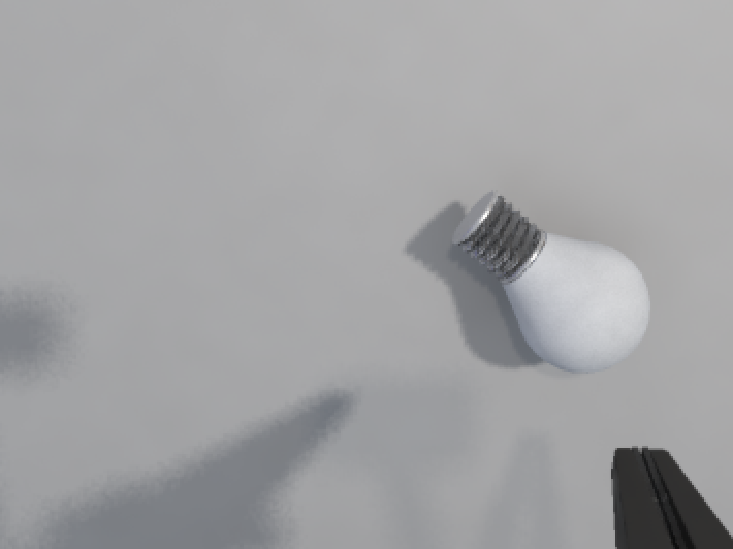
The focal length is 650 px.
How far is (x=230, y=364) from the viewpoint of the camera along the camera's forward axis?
0.310 meters

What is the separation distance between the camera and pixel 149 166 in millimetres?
280

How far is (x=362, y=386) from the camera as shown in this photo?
0.304m

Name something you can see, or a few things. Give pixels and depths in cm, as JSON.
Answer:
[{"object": "bulb", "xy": [560, 287], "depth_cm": 22.5}]

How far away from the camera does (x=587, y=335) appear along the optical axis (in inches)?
8.74

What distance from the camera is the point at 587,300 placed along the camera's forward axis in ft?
0.724

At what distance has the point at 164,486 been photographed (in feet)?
1.120

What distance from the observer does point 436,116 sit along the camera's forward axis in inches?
10.00

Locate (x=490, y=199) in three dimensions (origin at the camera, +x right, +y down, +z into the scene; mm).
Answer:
(47, -27, 232)

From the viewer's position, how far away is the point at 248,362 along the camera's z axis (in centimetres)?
30.8

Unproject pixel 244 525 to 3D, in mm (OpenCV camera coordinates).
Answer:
(-58, 129, 344)
